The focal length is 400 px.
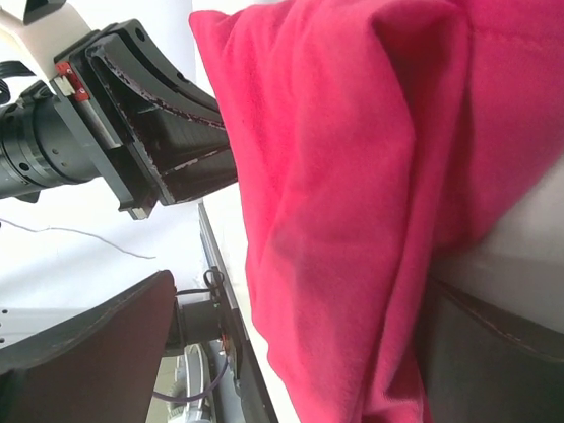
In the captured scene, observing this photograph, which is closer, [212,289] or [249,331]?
[249,331]

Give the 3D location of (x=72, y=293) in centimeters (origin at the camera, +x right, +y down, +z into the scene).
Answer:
(-44.0, 17.4, 86.3)

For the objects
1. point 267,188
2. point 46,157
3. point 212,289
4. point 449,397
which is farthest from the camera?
point 212,289

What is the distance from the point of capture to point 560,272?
0.097 meters

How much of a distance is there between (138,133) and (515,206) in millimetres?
193

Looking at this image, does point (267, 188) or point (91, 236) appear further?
point (91, 236)

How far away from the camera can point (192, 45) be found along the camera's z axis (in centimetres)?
72.5

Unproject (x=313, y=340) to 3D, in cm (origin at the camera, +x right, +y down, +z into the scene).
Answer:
(1.1, 4.4, 13.7)

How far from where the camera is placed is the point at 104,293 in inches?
35.41

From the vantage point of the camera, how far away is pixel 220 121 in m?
0.245

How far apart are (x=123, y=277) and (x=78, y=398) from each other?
881 mm

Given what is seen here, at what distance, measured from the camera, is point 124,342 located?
0.106m

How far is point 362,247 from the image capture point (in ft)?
0.366

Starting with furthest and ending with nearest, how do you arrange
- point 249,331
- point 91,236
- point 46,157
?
point 91,236 > point 249,331 > point 46,157

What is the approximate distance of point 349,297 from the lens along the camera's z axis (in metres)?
0.119

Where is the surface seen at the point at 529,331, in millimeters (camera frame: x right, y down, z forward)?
(52, 25, 84)

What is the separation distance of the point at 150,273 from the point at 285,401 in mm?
641

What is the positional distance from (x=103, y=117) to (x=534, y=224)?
20.2cm

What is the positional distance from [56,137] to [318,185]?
0.182 meters

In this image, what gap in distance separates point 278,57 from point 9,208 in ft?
2.601

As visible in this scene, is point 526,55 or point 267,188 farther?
point 267,188

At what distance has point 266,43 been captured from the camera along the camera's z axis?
0.139 metres

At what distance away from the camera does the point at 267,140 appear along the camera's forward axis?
0.518 ft
